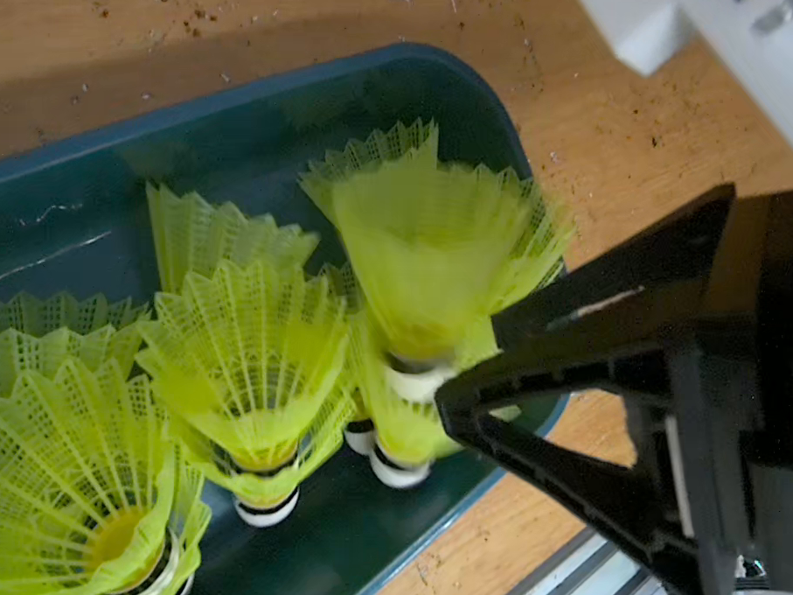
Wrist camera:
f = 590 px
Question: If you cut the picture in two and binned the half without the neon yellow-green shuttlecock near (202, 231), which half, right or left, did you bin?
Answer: right

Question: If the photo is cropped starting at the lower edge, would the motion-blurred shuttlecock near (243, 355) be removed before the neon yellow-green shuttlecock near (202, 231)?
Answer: yes

